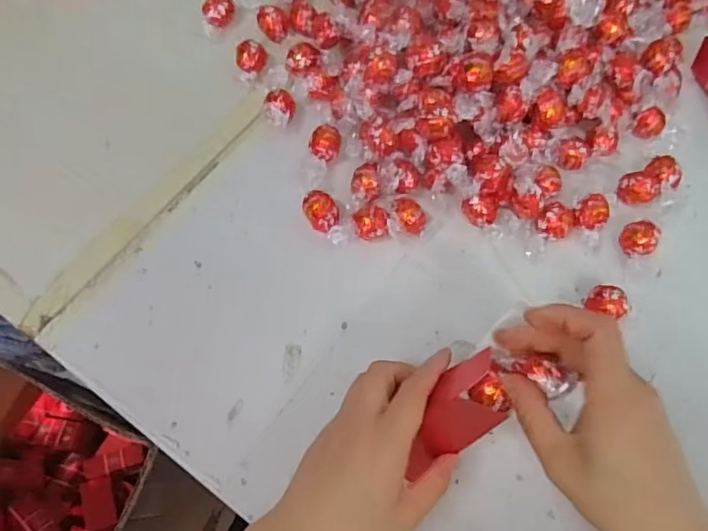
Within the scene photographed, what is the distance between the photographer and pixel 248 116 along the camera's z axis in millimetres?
498

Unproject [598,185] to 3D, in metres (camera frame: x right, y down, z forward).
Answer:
(0.209, -0.067, 0.445)

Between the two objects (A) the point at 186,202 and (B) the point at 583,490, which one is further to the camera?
(A) the point at 186,202

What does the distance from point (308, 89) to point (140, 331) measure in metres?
0.258

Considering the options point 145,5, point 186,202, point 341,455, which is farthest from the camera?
point 145,5

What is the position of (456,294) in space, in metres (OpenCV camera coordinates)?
(0.085, 0.025, 0.430)

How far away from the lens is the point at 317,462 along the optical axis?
307mm

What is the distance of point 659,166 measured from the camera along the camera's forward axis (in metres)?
0.445

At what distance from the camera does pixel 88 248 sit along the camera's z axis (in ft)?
1.525

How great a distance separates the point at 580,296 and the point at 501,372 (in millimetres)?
161

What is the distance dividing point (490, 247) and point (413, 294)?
7.8 centimetres

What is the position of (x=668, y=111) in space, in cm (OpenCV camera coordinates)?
(29.1, -14.1, 48.3)

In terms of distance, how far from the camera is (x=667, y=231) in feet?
1.458

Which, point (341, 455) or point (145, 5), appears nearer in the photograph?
point (341, 455)

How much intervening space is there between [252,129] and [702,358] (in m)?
0.426

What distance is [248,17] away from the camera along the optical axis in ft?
1.745

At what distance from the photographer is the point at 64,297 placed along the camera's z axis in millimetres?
438

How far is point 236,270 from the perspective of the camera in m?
0.445

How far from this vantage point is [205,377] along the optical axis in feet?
1.347

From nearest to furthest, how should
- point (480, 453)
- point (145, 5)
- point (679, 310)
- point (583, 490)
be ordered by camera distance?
point (583, 490), point (480, 453), point (679, 310), point (145, 5)

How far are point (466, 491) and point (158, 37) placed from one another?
0.505 metres

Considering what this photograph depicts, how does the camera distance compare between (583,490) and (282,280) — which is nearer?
(583,490)

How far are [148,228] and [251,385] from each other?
0.543 feet
